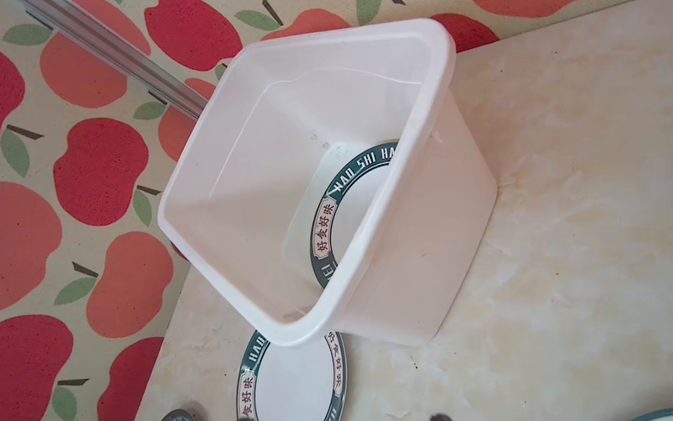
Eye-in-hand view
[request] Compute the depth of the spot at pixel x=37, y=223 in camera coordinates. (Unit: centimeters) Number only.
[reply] 60.5
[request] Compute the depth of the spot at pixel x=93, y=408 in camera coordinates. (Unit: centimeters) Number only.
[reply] 65.3
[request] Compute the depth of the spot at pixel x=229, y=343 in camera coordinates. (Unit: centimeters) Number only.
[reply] 55.3
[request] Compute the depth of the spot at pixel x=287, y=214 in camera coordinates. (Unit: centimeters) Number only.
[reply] 55.3
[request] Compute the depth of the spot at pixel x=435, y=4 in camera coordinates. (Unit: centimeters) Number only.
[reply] 44.4
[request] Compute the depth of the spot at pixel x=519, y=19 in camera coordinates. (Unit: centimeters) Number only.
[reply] 42.6
